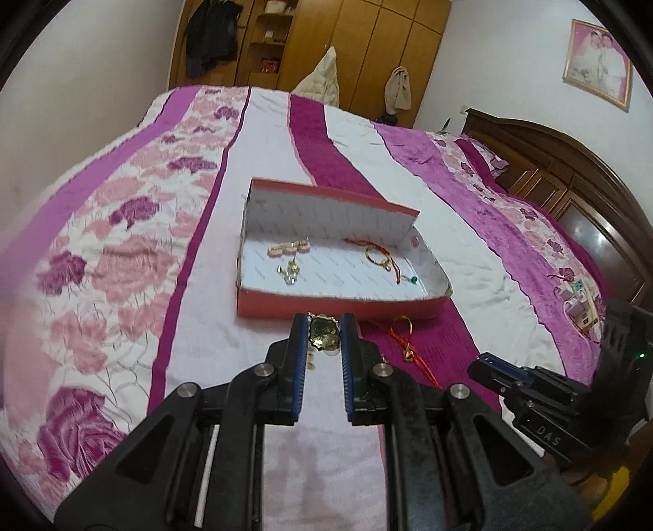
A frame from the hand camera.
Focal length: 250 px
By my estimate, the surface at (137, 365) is 0.17 m from the camera.
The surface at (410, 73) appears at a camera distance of 2.06 m.
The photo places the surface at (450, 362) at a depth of 0.27 m.
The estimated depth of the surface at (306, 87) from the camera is 1.98 m.
